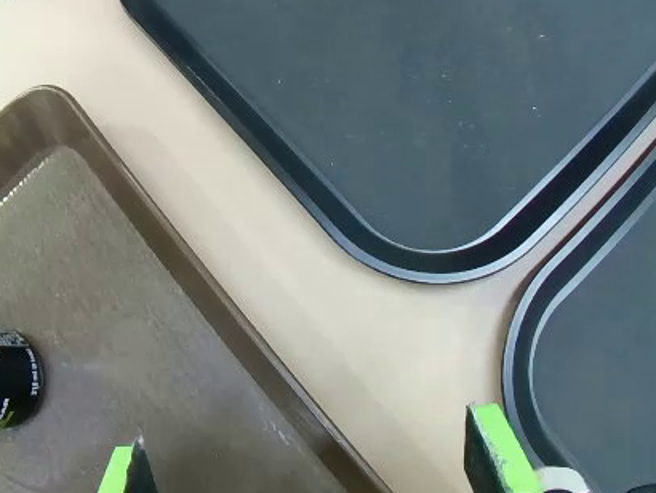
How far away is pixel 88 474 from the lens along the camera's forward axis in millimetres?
238

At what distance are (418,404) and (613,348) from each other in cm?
9.1

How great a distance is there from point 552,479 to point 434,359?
0.457 feet

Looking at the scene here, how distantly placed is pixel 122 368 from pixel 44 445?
0.192 ft

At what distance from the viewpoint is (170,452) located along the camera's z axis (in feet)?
0.78

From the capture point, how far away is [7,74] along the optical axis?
10.93 inches

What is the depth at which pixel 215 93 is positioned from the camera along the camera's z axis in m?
0.26

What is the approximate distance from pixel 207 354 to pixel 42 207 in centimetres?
11.2

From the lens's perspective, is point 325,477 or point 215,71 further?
point 215,71

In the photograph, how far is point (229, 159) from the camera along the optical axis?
0.26 m

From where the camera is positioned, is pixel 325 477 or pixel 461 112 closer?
pixel 325 477

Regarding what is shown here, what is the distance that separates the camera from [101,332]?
9.78 inches

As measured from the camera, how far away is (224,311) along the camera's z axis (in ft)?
0.81

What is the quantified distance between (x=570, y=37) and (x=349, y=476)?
9.02 inches

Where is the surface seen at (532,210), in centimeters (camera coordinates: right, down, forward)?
(9.0, -1.6, 24.5)

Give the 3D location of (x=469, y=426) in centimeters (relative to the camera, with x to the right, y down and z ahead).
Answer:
(3.5, 4.3, 13.2)

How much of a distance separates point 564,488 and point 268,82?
0.22 metres

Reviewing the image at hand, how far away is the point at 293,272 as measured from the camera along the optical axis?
25.0 centimetres

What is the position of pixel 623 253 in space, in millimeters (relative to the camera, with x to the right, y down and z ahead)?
(134, 2, 239)

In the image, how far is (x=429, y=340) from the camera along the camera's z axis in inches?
9.51
